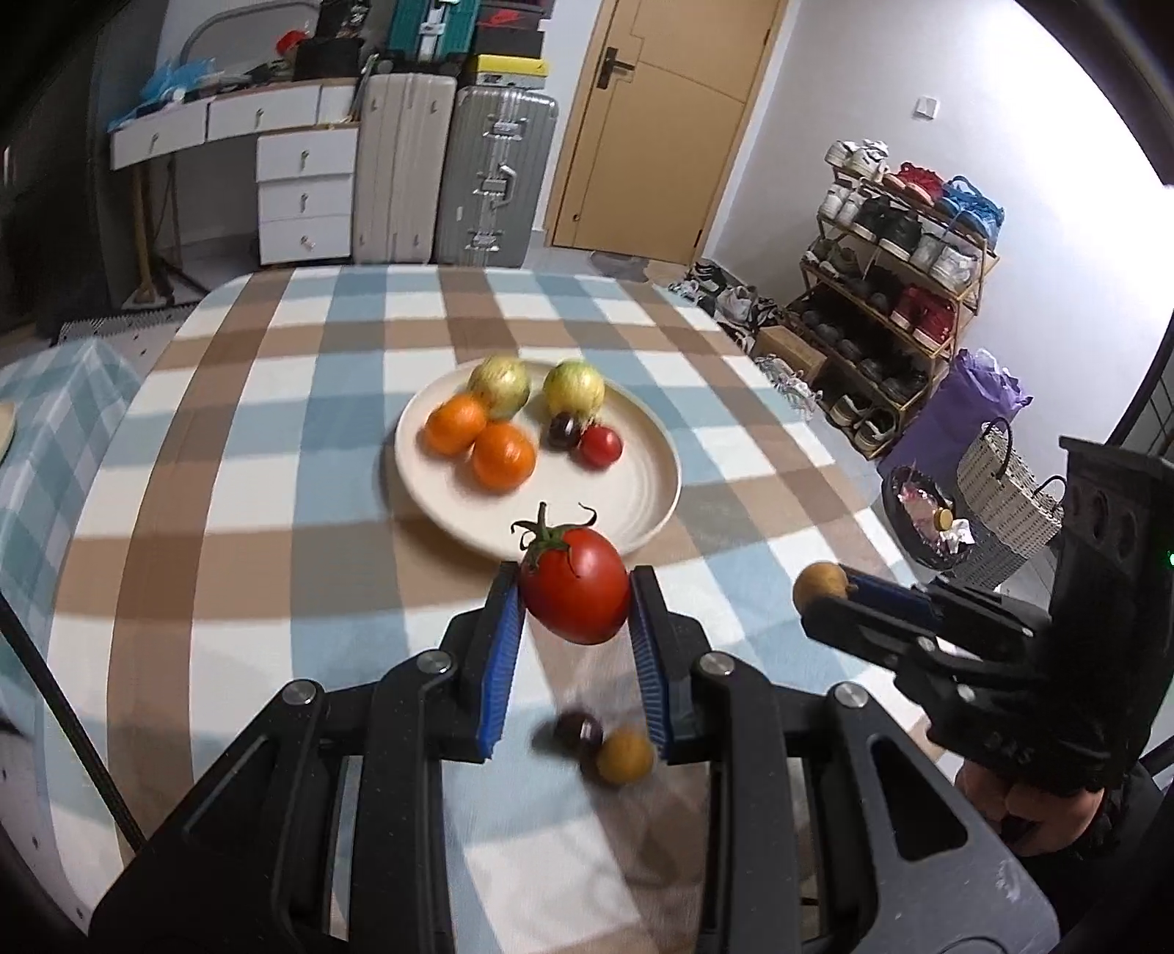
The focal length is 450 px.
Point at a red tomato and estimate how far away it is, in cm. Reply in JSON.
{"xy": [577, 593], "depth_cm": 10.4}
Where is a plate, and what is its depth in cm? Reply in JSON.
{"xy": [646, 507], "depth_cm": 34.6}
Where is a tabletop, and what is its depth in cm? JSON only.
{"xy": [221, 558], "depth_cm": 23.2}
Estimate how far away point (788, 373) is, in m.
1.58
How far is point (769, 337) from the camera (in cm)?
165.0
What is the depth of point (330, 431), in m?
0.34
